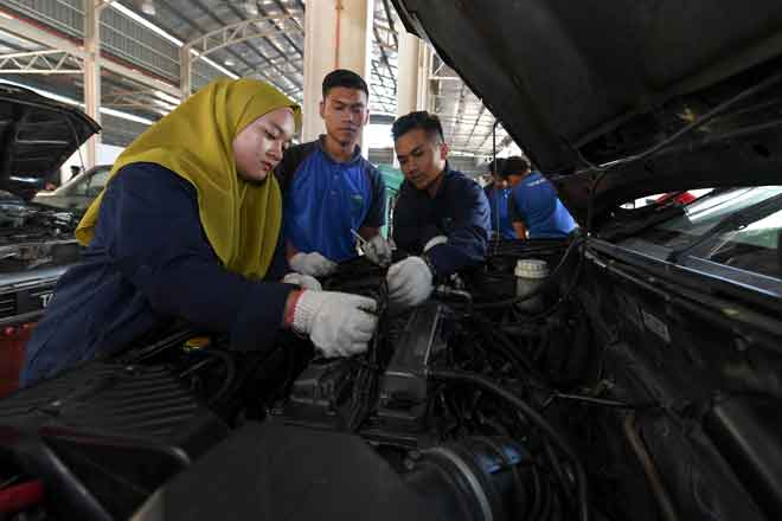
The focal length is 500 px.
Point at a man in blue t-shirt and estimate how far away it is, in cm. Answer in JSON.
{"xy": [334, 185], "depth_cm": 185.4}
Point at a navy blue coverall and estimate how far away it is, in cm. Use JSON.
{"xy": [444, 220], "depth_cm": 187.3}
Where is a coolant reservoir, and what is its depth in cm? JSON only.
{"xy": [530, 282], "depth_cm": 134.4}
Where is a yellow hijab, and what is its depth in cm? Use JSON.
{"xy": [216, 169], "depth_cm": 108.2}
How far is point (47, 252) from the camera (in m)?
2.023
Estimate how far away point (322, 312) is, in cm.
92.3
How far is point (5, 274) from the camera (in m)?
1.882
